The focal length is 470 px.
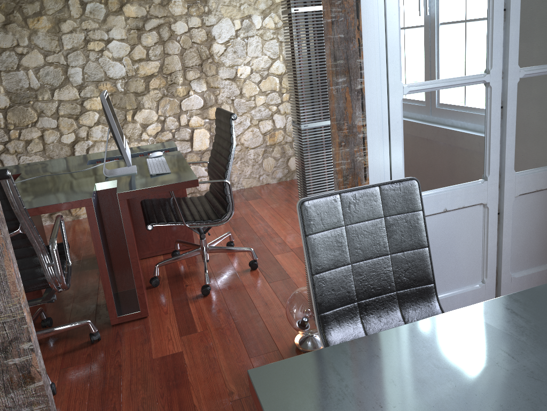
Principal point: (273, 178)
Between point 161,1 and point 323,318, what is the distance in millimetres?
3604

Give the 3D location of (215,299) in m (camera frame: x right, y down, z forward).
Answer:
(-0.34, 0.70, 2.75)

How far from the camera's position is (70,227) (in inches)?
167

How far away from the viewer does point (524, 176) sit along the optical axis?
2094 mm

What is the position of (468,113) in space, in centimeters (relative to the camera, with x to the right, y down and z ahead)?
(80, -27, 194)

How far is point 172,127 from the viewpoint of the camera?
178 inches

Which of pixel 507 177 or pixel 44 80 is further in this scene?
pixel 44 80

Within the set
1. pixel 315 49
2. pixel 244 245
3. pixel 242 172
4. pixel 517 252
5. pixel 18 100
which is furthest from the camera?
pixel 242 172

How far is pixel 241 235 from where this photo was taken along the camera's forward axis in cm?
365

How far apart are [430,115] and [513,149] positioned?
0.45 metres

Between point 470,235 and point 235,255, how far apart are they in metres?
1.69

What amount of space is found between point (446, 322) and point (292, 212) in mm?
2848

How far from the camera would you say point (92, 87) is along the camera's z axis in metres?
4.21

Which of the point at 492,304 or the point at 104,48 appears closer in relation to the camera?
the point at 492,304

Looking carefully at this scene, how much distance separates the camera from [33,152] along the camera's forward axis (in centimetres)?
419

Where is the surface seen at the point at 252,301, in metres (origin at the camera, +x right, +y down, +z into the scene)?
(-0.12, 0.69, 2.68)

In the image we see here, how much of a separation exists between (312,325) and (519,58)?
4.71 feet

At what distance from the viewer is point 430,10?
179 centimetres

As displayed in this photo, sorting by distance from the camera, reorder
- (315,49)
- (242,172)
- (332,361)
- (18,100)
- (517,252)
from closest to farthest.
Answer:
(332,361), (315,49), (517,252), (18,100), (242,172)

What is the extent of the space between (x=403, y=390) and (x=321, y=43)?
1168mm

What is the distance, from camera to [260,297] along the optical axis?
2722mm

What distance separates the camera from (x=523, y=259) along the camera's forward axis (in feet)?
7.32

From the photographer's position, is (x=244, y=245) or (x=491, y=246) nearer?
(x=491, y=246)
